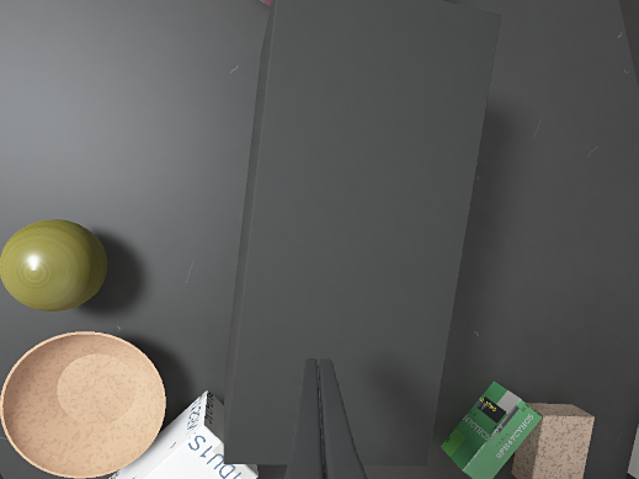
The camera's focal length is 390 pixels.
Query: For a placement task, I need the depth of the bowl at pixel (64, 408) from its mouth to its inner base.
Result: 2.3 centimeters.
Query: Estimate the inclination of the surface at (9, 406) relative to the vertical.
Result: 27°.
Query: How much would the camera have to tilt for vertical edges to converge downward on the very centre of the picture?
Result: 14°.
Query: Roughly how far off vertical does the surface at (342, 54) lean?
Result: 90°.
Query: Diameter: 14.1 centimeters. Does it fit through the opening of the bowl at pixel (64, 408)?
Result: No.
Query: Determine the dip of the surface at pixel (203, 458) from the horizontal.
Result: 0°.
